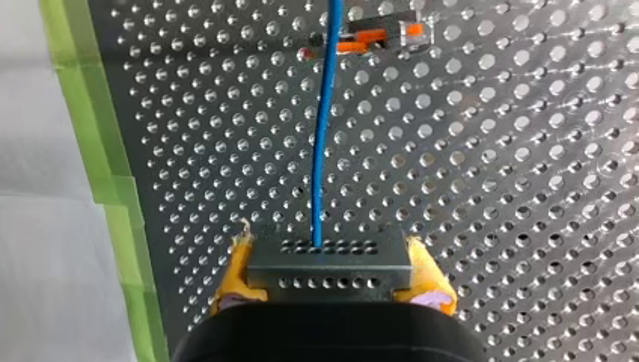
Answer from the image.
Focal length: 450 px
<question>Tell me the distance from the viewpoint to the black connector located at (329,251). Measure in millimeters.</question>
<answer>116 mm</answer>
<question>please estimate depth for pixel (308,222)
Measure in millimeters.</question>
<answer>358 mm</answer>
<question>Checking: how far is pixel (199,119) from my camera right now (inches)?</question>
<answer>14.2 in</answer>
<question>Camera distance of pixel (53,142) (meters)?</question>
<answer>0.415 m</answer>
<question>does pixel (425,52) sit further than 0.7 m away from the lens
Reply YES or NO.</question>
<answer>NO</answer>
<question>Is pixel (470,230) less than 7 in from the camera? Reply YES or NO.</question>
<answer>NO</answer>
